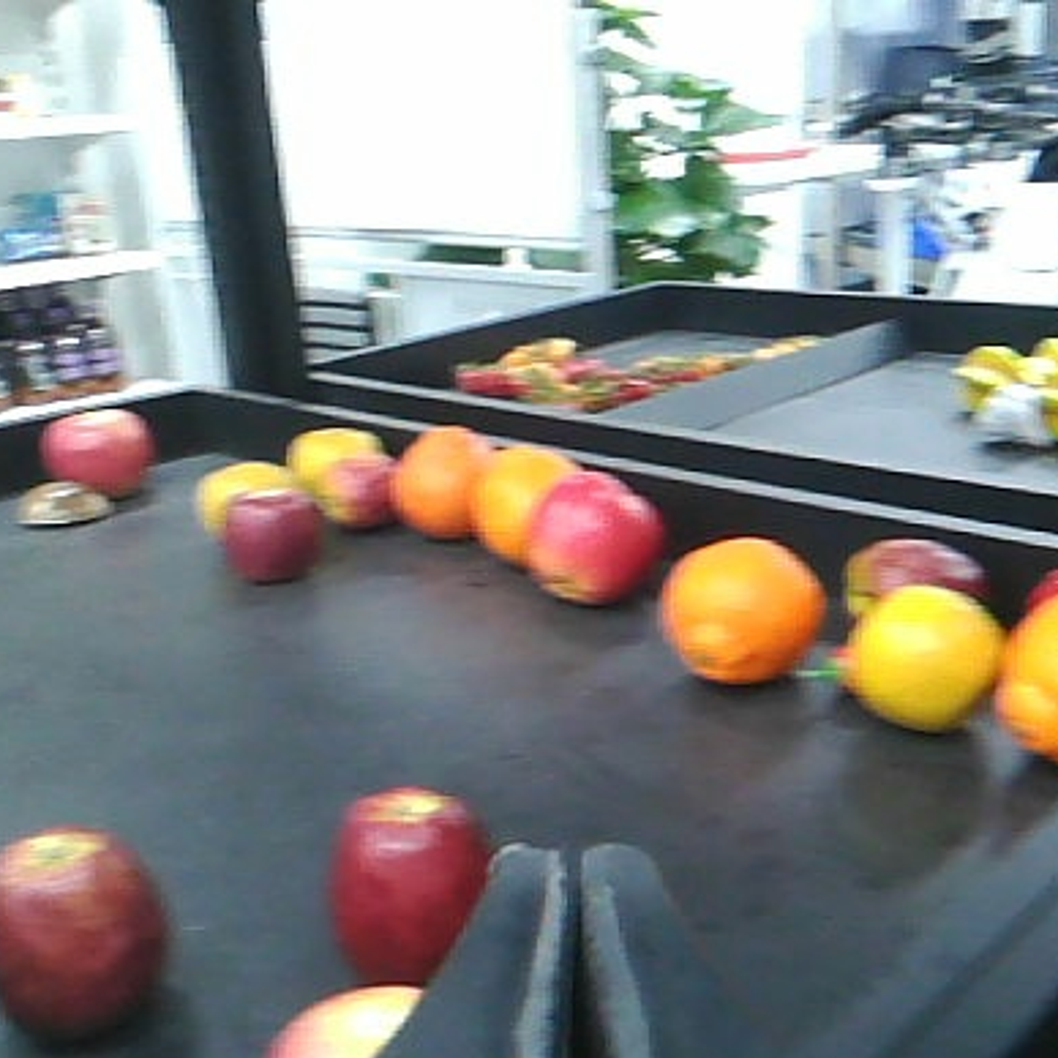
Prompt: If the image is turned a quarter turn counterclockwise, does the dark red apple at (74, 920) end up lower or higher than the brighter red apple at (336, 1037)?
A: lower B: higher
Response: A

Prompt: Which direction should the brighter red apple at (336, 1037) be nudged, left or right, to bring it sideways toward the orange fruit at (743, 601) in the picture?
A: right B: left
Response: A

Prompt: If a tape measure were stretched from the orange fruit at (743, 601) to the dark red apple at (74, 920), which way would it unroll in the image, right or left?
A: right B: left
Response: B

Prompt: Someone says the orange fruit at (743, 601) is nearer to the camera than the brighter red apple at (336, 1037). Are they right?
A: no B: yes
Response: A

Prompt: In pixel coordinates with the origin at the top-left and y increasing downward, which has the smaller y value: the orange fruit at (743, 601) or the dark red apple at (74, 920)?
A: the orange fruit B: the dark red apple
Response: A

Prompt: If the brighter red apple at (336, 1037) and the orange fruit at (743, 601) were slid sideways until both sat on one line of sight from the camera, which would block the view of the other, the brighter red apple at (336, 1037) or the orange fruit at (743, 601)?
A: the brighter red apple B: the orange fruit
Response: A

